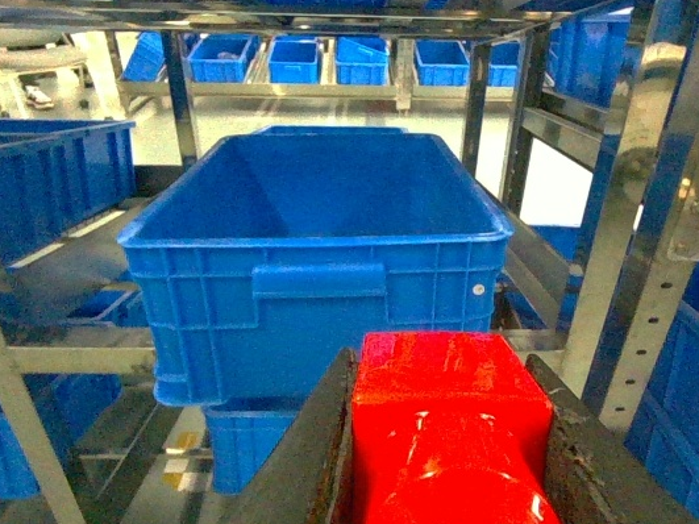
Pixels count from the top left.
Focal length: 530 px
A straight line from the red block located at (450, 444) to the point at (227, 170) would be 708 mm long.
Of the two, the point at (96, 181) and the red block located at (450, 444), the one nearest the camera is the red block located at (450, 444).
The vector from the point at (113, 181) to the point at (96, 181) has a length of 76 mm.
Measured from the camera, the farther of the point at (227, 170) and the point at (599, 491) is the point at (227, 170).
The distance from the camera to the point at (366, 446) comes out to 77 mm.
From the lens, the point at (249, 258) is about 426 mm away.
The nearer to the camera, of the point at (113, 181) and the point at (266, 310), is the point at (266, 310).
